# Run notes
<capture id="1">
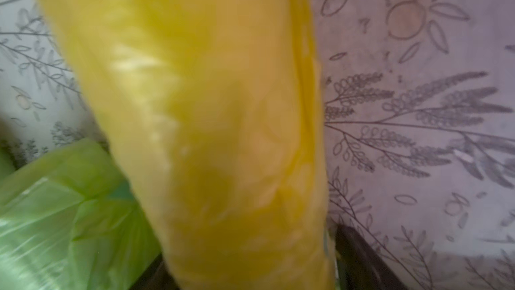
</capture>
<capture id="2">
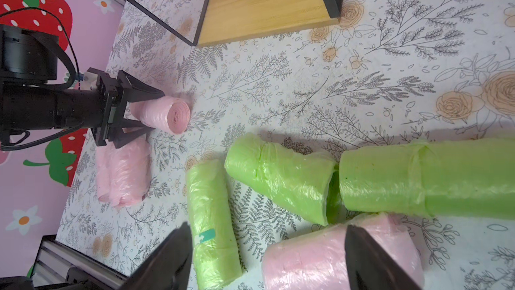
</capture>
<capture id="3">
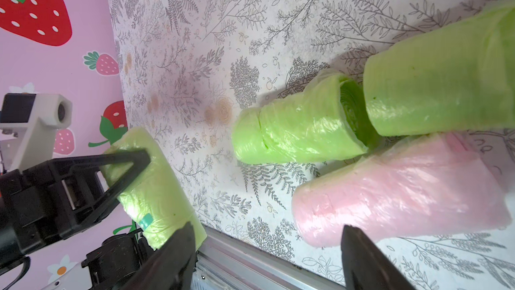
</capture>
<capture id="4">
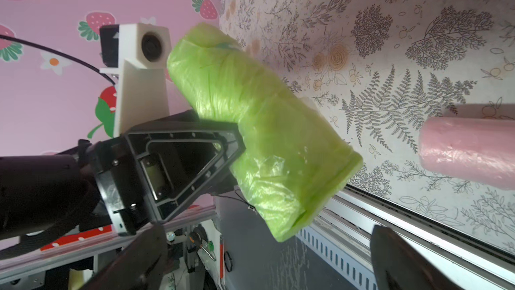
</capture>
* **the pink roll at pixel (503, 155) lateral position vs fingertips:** 7.2in right
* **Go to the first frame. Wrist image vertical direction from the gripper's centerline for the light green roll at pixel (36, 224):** up
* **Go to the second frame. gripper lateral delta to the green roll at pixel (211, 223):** 2.6in left
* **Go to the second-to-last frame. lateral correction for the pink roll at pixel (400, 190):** 3.2in right
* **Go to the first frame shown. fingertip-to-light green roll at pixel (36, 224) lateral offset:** 3.3in left
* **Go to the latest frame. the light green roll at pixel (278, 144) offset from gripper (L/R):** 0.2in right
